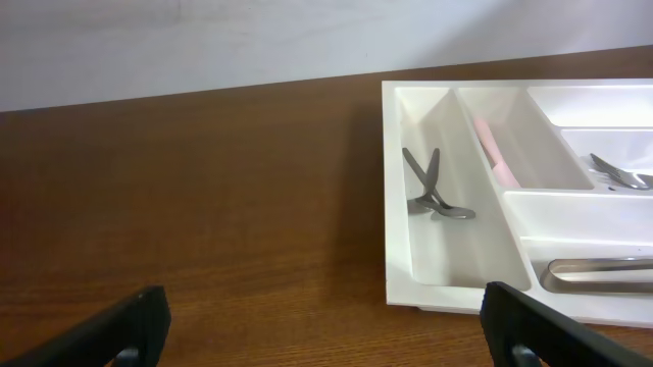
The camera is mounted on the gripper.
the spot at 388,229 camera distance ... 26.3 cm
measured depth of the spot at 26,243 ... 32.9 cm
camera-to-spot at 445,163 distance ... 38.4 cm
